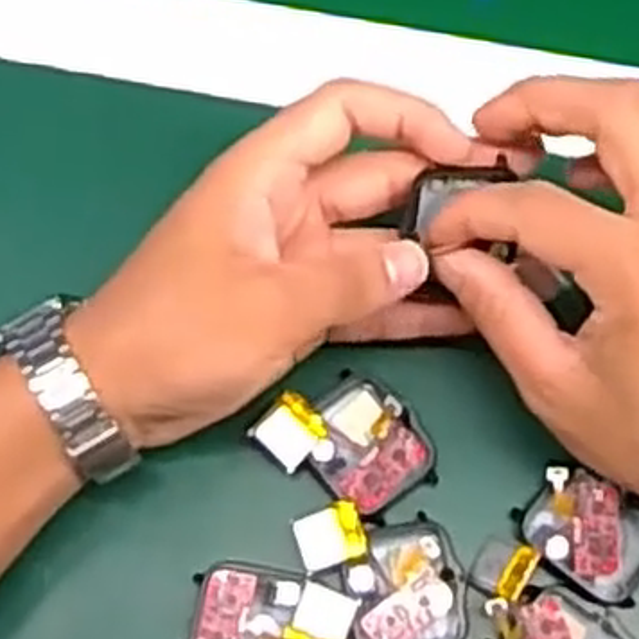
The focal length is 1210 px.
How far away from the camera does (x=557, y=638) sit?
1.232 feet

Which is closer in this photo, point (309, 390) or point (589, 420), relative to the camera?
point (589, 420)

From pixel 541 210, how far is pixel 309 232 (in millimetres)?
79

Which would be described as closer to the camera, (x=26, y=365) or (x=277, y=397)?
(x=26, y=365)

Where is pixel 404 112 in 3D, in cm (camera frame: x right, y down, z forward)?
(2.6, -6.3, 37.4)

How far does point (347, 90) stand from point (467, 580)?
0.532ft

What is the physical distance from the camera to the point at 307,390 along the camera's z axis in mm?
412

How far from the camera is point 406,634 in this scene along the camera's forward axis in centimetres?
38.5

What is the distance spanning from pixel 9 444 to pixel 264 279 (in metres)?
0.089

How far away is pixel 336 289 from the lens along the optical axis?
367 mm

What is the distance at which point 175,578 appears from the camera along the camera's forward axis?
1.317 ft

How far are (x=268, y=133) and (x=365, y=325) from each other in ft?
0.241

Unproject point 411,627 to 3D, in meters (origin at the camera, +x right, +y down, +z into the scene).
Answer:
(0.030, 0.099, 0.385)

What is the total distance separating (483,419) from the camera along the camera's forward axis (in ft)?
1.391

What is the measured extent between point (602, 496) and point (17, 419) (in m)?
0.184

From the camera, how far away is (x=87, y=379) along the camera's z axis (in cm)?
35.9

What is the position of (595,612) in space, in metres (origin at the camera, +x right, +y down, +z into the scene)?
(0.089, 0.095, 0.386)

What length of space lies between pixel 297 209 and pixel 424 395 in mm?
85

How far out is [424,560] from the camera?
393mm

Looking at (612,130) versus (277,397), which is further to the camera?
(277,397)

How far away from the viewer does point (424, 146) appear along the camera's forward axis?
0.376 meters
